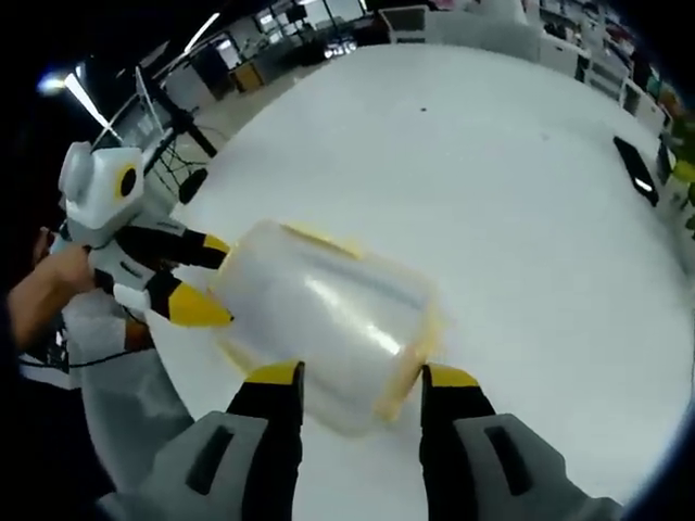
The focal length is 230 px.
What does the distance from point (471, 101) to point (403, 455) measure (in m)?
0.499

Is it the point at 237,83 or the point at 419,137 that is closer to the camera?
the point at 419,137

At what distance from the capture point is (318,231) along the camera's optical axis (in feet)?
0.840

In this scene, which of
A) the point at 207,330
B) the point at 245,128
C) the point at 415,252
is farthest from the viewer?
the point at 245,128

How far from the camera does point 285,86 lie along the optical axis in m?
2.687

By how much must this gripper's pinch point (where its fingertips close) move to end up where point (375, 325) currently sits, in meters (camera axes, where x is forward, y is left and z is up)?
(0.060, -0.004, 0.004)

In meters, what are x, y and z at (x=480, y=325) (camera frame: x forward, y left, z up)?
(0.169, -0.104, -0.051)

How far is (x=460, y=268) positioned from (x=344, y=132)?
28.0 cm

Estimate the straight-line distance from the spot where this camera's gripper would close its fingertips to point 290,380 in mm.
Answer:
57

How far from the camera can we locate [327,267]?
216 mm

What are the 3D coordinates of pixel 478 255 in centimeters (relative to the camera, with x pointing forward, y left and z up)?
(19.3, -11.3, 0.8)

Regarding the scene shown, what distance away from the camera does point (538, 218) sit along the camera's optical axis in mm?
185

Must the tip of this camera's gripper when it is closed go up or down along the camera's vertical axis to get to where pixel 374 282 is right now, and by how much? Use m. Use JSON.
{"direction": "up", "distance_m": 0.038}

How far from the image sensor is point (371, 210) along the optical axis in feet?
0.811

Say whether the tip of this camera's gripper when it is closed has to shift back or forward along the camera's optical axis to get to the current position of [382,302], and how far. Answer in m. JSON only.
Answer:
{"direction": "forward", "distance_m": 0.069}

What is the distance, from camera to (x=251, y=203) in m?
0.321

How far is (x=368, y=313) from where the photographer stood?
0.193 m

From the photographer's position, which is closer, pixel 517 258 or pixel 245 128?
pixel 517 258

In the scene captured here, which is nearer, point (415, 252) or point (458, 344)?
point (458, 344)

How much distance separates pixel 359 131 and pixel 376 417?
370mm

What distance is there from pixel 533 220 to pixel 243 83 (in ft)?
17.316

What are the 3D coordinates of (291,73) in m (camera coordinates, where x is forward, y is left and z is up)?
(3.060, 1.212, 3.554)

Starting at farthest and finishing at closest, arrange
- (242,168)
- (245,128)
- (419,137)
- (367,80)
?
(245,128), (367,80), (242,168), (419,137)

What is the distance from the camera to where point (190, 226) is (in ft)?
1.208

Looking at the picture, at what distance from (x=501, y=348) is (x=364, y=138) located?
320 millimetres

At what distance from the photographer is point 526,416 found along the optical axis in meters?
0.121

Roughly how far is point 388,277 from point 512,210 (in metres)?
0.152
